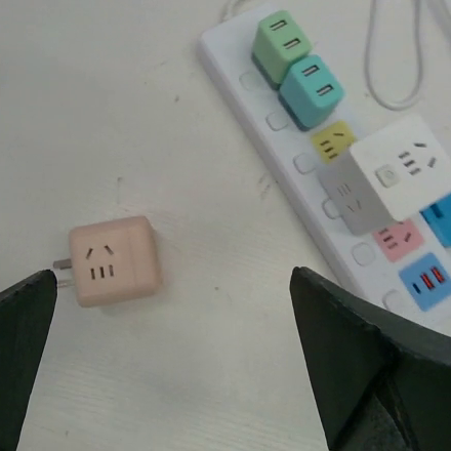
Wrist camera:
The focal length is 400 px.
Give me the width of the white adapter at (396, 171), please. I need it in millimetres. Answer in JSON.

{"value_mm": 80}

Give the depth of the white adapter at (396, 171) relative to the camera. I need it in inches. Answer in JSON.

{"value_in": 10.0}

